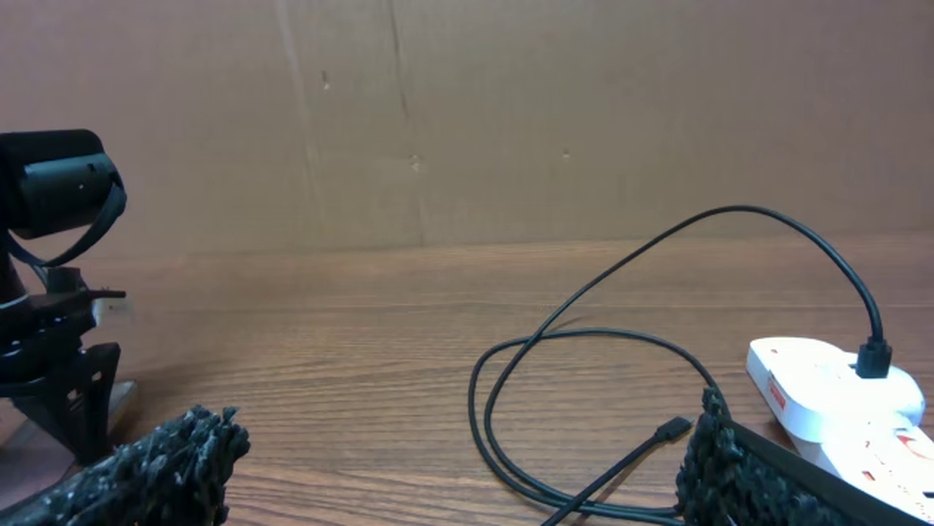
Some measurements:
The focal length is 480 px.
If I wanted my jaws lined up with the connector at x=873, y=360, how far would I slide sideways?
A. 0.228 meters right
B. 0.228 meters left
A
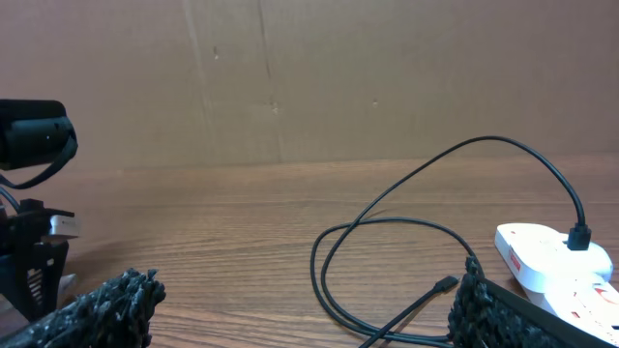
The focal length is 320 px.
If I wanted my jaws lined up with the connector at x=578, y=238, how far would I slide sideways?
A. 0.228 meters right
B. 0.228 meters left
A
